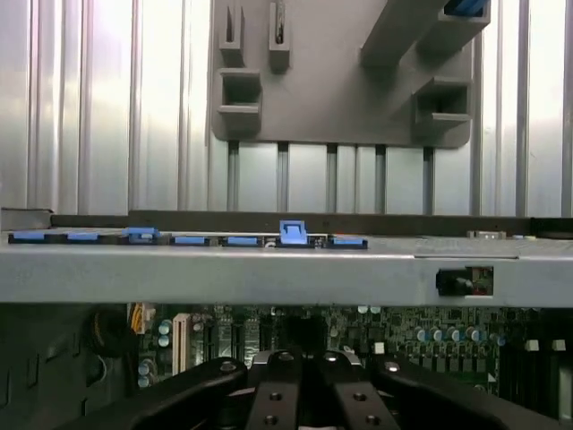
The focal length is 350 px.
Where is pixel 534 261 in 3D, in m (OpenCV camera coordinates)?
(0.084, 0.014, 0.117)

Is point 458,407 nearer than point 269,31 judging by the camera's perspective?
Yes

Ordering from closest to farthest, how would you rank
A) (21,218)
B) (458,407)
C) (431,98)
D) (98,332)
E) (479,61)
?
(458,407), (98,332), (21,218), (431,98), (479,61)

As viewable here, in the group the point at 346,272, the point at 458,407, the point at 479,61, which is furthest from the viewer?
the point at 479,61

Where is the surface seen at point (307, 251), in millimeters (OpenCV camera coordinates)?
(8, 11, 124)

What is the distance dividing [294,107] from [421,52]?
0.11 meters

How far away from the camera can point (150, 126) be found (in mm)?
277

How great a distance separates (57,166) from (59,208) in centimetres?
3.3

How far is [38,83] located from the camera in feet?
0.89

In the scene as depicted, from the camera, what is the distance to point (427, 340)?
0.27 meters

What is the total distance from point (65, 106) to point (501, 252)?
0.31m

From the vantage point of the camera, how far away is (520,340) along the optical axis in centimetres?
25.8

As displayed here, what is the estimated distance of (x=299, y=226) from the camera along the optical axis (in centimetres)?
15.7

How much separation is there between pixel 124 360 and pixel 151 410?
200 millimetres

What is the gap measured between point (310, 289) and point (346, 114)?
20.3 centimetres

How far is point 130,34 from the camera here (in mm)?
277

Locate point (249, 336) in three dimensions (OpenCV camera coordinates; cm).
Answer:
(-2.7, 8.7, 26.3)

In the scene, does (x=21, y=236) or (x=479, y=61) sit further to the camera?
(x=479, y=61)

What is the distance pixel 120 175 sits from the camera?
0.900 feet

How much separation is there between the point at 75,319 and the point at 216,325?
9.7cm

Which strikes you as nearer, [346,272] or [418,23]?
[346,272]

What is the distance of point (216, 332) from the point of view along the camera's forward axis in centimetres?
26.1

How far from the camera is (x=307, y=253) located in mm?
118
